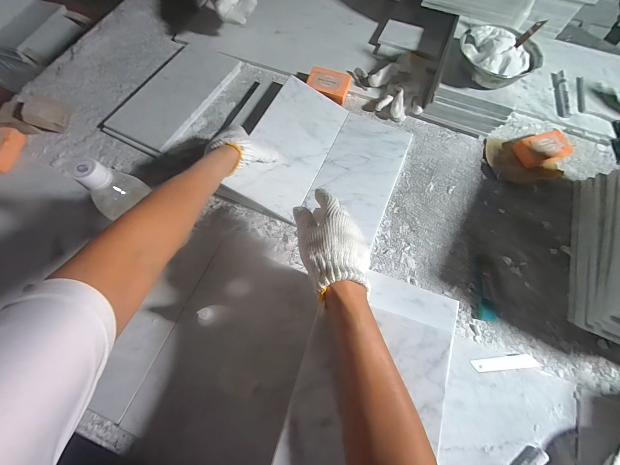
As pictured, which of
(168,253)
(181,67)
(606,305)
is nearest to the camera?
(168,253)

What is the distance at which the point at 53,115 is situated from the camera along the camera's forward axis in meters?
0.544

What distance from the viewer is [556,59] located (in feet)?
2.312

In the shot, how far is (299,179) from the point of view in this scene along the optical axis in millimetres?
520

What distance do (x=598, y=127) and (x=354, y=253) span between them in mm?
749

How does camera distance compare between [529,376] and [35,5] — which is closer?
[529,376]

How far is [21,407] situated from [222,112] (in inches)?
23.72

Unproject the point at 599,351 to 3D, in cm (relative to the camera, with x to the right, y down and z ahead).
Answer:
(47.1, 19.4, 42.8)

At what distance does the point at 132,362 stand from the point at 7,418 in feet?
1.018

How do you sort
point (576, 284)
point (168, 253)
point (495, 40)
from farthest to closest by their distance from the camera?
point (495, 40)
point (576, 284)
point (168, 253)

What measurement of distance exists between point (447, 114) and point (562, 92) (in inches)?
13.11

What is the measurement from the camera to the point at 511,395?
394mm

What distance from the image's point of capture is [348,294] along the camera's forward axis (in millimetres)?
273

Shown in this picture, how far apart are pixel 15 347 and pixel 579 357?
67.9 cm

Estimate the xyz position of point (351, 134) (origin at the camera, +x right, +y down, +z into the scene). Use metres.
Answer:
(0.092, -0.218, 0.583)

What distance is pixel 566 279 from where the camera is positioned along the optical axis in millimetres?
474

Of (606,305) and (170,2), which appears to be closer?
(606,305)

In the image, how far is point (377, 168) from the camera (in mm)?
547

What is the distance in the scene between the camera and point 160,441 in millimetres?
369

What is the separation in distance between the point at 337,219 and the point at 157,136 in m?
0.464

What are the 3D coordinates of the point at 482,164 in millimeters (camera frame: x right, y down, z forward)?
(374, -147, 571)

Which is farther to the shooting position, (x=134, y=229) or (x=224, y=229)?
(x=224, y=229)

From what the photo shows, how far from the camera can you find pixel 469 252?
0.491 metres
